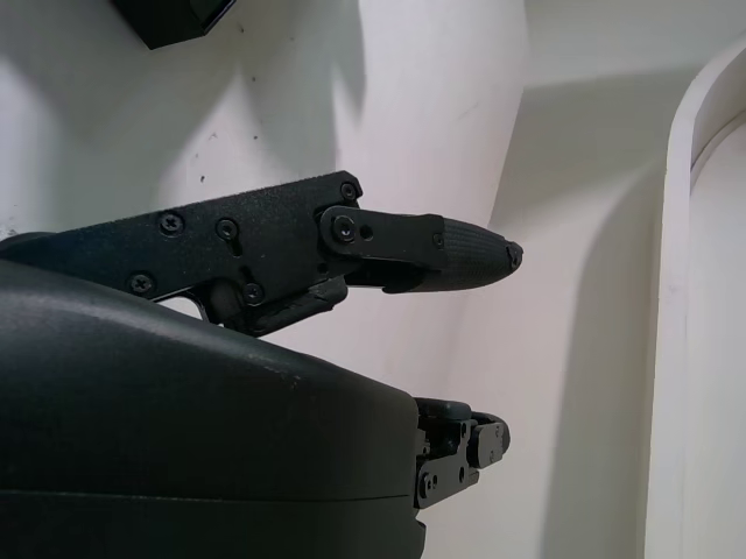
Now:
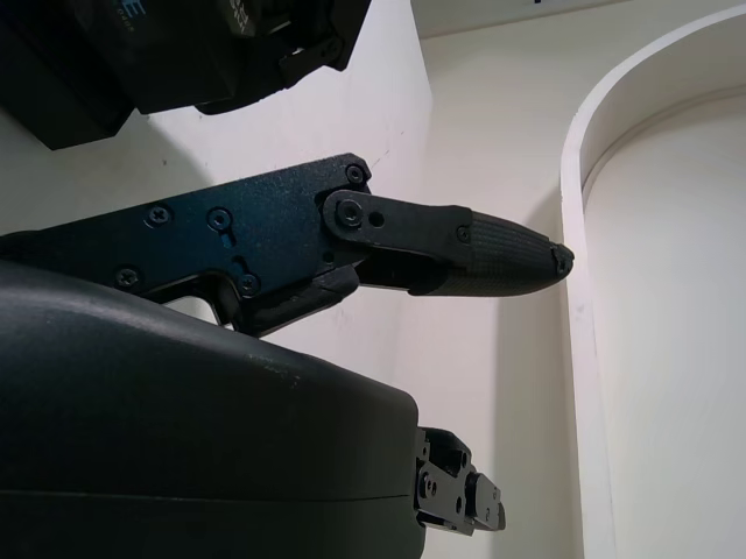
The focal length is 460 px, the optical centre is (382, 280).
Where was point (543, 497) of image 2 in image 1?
[606, 485]
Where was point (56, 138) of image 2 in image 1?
[155, 36]
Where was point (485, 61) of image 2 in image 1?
[595, 19]
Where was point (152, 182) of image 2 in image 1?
[240, 97]
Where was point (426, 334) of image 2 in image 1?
[499, 305]
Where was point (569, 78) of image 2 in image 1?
[693, 38]
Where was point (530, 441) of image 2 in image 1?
[599, 426]
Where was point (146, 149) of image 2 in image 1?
[237, 64]
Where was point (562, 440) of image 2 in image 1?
[634, 430]
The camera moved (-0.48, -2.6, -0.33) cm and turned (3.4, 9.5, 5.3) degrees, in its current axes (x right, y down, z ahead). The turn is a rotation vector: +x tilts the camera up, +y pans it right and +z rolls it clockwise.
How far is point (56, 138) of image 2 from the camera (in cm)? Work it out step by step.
Match in image 1: (155, 36)
Lens distortion: small
Without the rotation = (155, 36) rotated by (-3.4, -9.5, -5.3) degrees = (36, 73)
Disparity in y = 73 − 138 = -65 px
Pixels from centre = 73 − 280 = -207 px
Depth = (focal length × move down − pixels from centre × move ahead) ÷ disparity = (460 × (-2.6) − (-207) × (-0.33)) ÷ (-65) = (-1196 − 68.31) ÷ (-65) = -1264.31 ÷ (-65) = 19.5 cm
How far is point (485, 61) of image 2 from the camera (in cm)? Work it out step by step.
Match in image 1: (595, 19)
Lens distortion: small
Without the rotation = (595, 19) rotated by (-3.4, -9.5, -5.3) degrees = (482, 53)
Disparity in y = 53 − 61 = -8 px, too small to triangulate
Depth by eye ≈ 145.2 cm
